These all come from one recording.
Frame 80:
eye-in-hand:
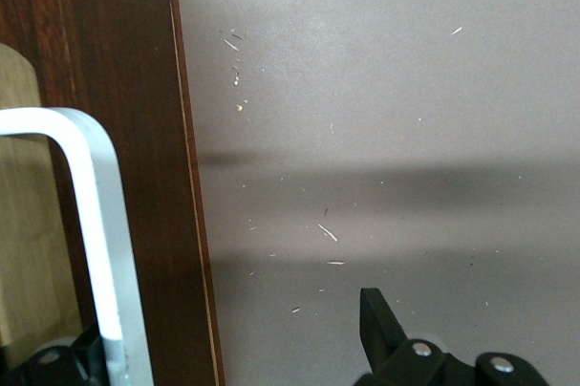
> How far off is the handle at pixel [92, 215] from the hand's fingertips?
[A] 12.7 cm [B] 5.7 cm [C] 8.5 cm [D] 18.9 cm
[C]
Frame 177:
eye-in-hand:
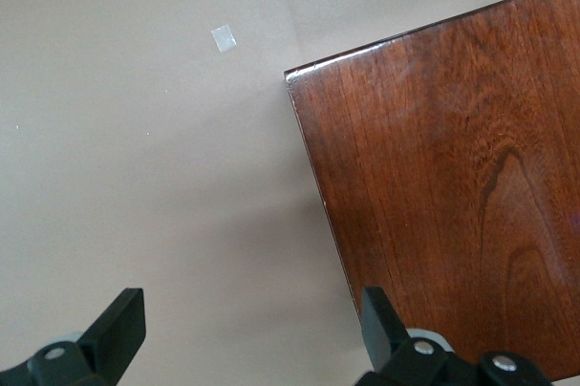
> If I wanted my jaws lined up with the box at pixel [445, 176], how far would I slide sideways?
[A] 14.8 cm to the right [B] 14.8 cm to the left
[A]
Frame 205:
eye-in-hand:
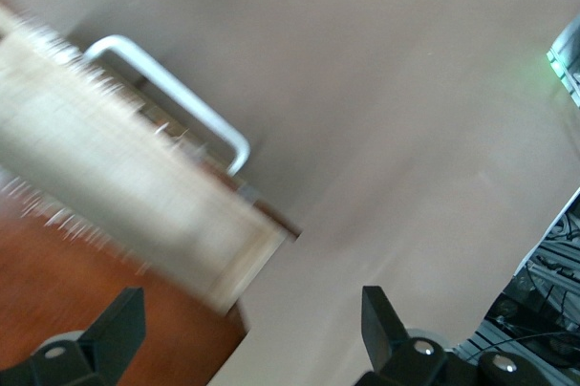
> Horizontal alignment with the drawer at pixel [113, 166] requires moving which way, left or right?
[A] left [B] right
[A]
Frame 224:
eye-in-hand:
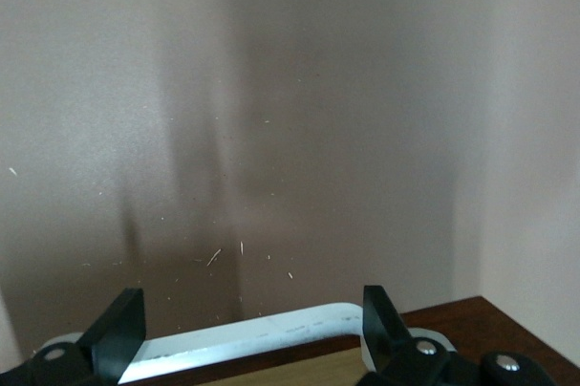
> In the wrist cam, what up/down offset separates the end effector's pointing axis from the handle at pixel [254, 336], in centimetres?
0.8 cm down
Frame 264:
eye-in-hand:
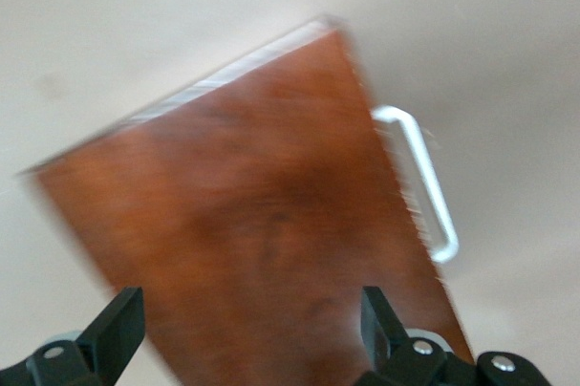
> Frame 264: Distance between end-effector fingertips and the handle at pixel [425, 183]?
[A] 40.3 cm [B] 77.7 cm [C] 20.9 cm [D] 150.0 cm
[A]
